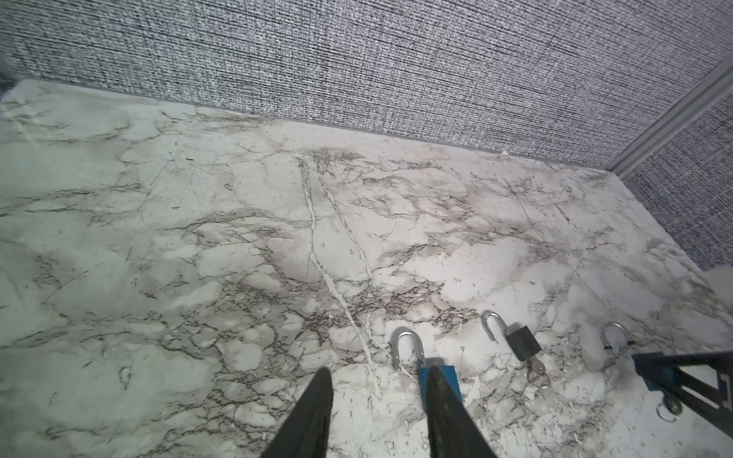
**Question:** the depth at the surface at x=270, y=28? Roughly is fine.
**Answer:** 36 cm

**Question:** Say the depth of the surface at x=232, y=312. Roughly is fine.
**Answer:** 24 cm

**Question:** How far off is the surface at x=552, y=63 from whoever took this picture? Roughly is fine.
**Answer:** 47 cm

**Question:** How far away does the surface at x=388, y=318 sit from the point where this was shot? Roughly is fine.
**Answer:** 28 cm

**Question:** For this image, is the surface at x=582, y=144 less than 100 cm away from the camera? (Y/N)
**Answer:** Y

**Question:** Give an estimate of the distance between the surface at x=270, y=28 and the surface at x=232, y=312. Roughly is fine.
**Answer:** 36 cm

